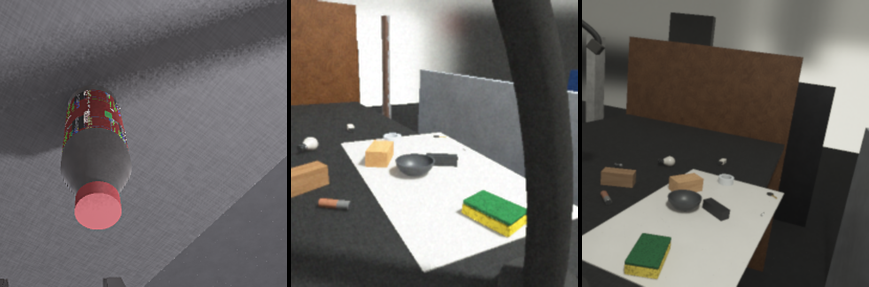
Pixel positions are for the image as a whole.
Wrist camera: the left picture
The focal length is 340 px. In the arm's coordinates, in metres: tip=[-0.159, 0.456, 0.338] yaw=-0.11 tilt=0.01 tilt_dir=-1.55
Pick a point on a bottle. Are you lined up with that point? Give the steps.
Bottle: pixel (95, 156)
Spot straight below the gripper: (75, 60)
Offset right in the image ≈ 0.016 m
Offset up in the image ≈ -0.030 m
Image right, in the arm's axes = (cos(yaw), sin(yaw)) = (cos(-0.11), sin(-0.11)) = (0.994, -0.110)
Image up, in the arm's axes = (-sin(yaw), cos(yaw)) = (0.110, 0.994)
Move = offset right × image right + offset up × image up = 0.016 × (0.994, -0.110) + (-0.030) × (0.110, 0.994) = (0.013, -0.032) m
Goal = tip + move = (-0.159, 0.456) + (0.013, -0.032) = (-0.146, 0.424) m
Length of the move = √(0.013² + (-0.032)²) = 0.035 m
Lined up (within 0.02 m)? 0.035 ≥ 0.02, so no
